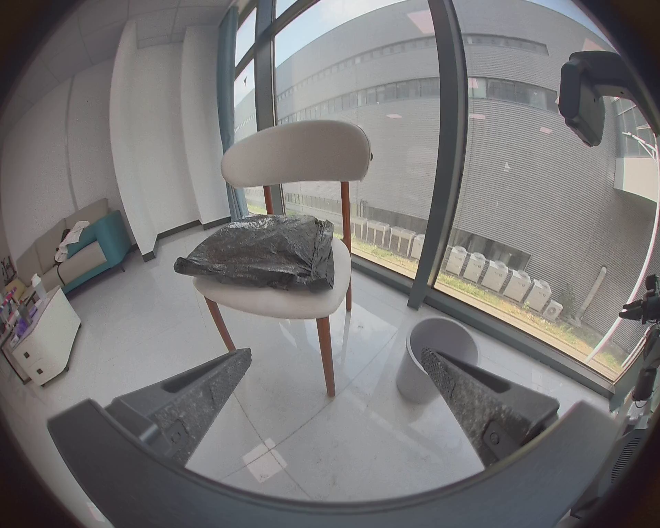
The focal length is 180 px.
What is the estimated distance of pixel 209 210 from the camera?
6.467 feet

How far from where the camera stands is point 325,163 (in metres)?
0.47

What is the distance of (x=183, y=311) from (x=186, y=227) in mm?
1926

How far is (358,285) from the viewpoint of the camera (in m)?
1.05

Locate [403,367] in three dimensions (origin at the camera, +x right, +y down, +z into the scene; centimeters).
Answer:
(22.9, 32.4, 49.0)

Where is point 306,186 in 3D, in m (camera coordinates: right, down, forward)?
(-0.203, -0.651, 1.389)

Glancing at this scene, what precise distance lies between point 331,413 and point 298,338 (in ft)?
1.12

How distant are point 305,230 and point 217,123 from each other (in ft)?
7.69

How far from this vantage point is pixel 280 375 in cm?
59.2

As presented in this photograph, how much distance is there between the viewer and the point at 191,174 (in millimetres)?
1673

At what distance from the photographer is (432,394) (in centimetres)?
40.8

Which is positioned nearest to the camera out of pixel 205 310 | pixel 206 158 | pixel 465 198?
pixel 465 198

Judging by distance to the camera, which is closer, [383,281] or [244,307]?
[244,307]

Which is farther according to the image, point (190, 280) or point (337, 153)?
point (190, 280)

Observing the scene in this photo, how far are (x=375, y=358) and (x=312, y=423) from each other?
1.108ft

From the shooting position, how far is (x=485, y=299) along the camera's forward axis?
0.71 meters

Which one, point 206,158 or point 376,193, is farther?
point 206,158

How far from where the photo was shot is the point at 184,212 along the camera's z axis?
6.600 ft

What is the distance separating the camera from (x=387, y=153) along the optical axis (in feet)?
2.72

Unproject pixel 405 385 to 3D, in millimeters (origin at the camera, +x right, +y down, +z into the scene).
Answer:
(238, 380, 473)

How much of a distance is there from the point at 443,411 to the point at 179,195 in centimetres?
320.5

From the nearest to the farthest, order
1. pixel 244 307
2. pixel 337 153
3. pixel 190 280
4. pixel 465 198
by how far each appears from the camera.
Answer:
pixel 244 307 < pixel 337 153 < pixel 465 198 < pixel 190 280

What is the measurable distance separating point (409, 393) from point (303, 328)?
51.1 centimetres
